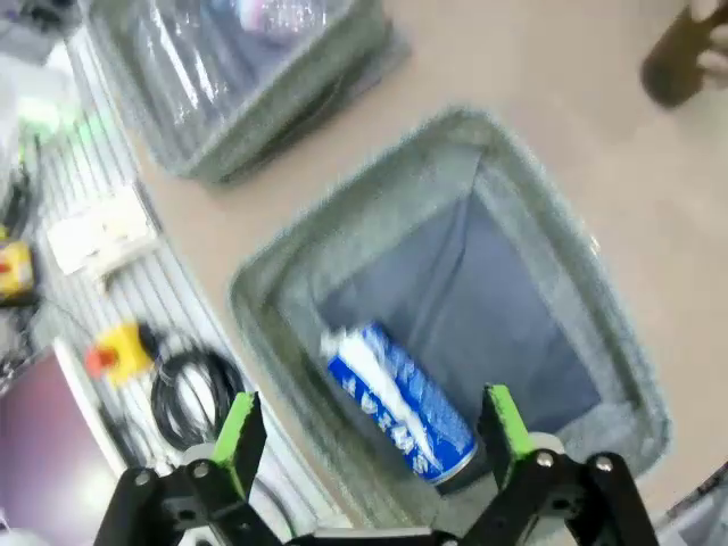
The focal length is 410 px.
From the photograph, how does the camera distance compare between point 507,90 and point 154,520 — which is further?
point 507,90

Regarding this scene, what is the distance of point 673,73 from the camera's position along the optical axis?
0.223 m

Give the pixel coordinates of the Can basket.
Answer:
[331, 228]

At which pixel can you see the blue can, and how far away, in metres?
(398,399), 0.283 metres

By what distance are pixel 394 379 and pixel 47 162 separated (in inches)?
30.47

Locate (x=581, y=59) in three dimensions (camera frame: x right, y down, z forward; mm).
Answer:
(190, -194, 285)

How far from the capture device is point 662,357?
0.923 feet

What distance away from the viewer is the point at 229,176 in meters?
0.335

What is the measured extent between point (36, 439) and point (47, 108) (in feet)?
1.958

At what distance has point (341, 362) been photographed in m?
0.288

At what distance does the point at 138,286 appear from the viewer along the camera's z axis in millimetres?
559

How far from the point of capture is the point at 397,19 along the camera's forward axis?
12.56 inches

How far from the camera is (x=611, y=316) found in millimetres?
231

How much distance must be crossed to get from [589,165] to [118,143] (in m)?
0.662

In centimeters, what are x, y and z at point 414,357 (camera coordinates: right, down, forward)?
(4.1, 6.0, 32.6)

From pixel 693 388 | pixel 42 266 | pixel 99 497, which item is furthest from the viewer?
pixel 42 266

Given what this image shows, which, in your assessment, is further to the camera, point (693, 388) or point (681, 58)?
point (693, 388)

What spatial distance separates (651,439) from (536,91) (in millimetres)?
290

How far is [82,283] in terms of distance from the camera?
1.930 feet
